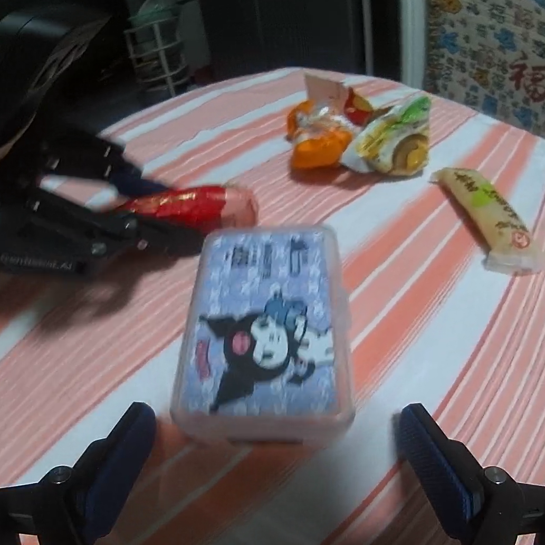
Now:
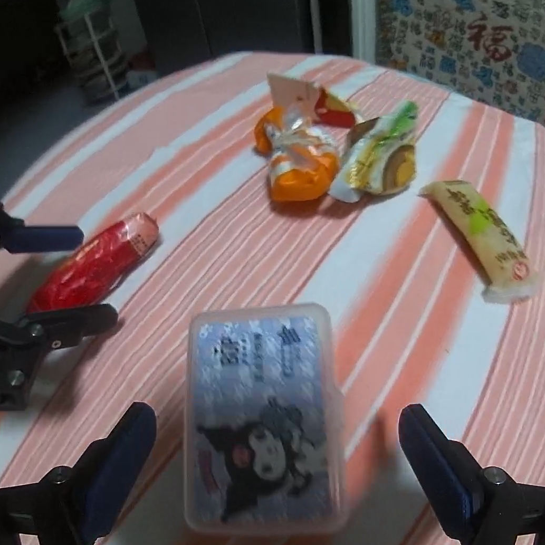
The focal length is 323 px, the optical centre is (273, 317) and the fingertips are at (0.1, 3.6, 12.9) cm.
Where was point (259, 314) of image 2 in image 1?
[272, 230]
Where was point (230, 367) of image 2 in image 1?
[239, 268]
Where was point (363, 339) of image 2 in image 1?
[361, 274]
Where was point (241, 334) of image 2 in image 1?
[253, 244]
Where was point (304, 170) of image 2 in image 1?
[318, 138]
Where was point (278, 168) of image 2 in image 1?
[298, 139]
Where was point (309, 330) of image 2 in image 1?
[317, 241]
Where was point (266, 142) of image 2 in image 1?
[294, 125]
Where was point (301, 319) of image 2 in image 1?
[310, 233]
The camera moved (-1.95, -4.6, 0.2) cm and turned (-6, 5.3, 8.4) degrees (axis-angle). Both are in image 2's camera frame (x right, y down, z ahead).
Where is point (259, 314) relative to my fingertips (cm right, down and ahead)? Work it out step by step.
Same point in image 1: (272, 230)
Lens distortion: small
Without the rotation = (272, 230) rotated by (6, -5.3, -8.4) degrees = (226, 195)
Shift in y = 195 - 314 = -119 px
Pixels from centre = 195 - 317 = -122 px
Depth = (focal length · move down - pixels from centre · move ahead) / shift = (323 · (-4.6) - (-122) · 0.2) / (-119) = (-1485.8 - (-24.4)) / (-119) = -1461.4 / (-119) = 12.3 cm
Right of the camera = (x - centre x) · depth / focal length = (259 - 273) · 12.3 / 323 = -0.5 cm
Down from the camera = (y - centre y) · depth / focal length = (314 - 317) · 12.3 / 323 = -0.1 cm
From the fingertips = (right, down, depth) - fingertips = (-0.5, -0.1, 12.3) - (0.1, 3.6, 12.9) = (-0.6, -3.7, -0.6) cm
Would the fingertips close on that exact spot? no
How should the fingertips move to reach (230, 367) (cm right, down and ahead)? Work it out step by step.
Same point in image 1: (239, 268)
Lens distortion: small
Without the rotation = (239, 268) rotated by (6, -5.3, -8.4) degrees = (198, 240)
Shift in y = 240 - 367 = -127 px
Pixels from centre = 240 - 317 = -77 px
Depth = (focal length · move down - pixels from centre · move ahead) / shift = (323 · (-4.6) - (-77) · 0.2) / (-127) = (-1485.8 - (-15.4)) / (-127) = -1470.4 / (-127) = 11.6 cm
Right of the camera = (x - centre x) · depth / focal length = (230 - 273) · 11.6 / 323 = -1.5 cm
Down from the camera = (y - centre y) · depth / focal length = (367 - 317) · 11.6 / 323 = 1.8 cm
From the fingertips = (right, down, depth) - fingertips = (-1.5, 1.8, 11.6) - (0.1, 3.6, 12.9) = (-1.6, -1.8, -1.3) cm
Would the fingertips close on that exact spot? no
